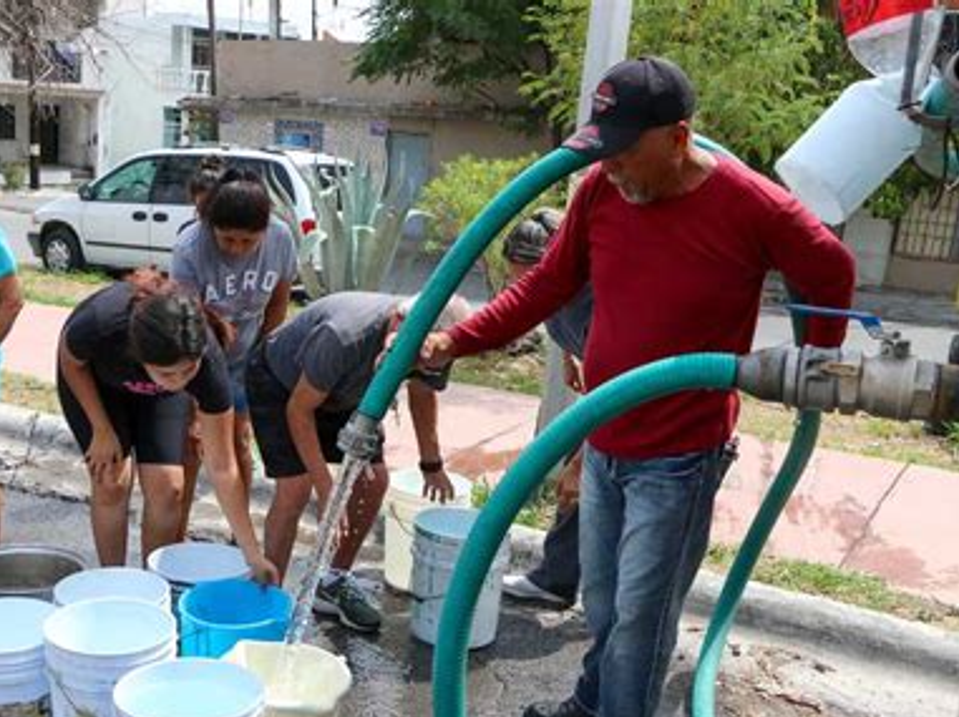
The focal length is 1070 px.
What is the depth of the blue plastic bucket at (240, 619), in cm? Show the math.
Endpoints: (177, 616), (291, 616)
Physical span ~ 32.2 cm
Span in the image = 291 - 177 = 114 px
Distance = focal length * physical span / span in the image = 1070 * 32.2 / 114 = 302.2 cm
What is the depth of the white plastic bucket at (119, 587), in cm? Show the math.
Endpoints: (53, 587), (170, 592)
Physical span ~ 32.9 cm
Span in the image = sqrt((170 - 53)**2 + (592 - 587)**2) = 117 px
Distance = focal length * physical span / span in the image = 1070 * 32.9 / 117 = 300.9 cm
